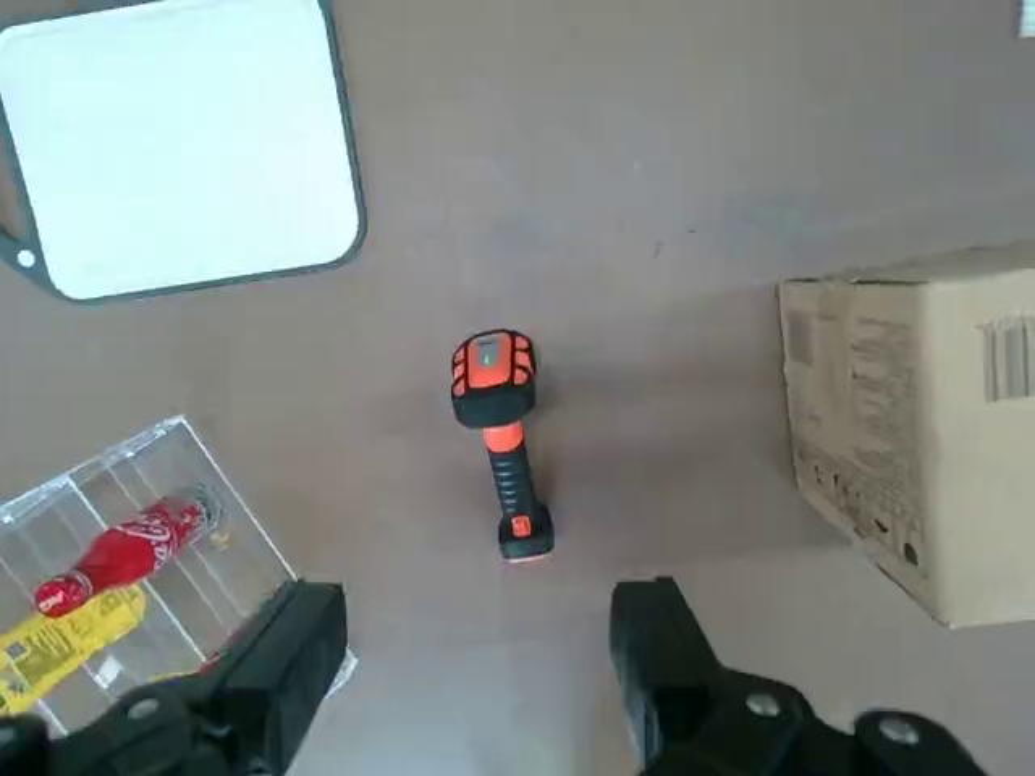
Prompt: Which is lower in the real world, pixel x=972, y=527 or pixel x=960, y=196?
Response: Pixel x=960, y=196

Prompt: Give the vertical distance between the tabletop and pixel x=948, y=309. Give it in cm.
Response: ~23.4 cm

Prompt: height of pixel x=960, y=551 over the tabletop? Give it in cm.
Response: ~23.4 cm

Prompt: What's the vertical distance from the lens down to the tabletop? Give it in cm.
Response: ~57.6 cm

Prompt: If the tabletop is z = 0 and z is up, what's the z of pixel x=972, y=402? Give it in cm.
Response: ~23.4 cm

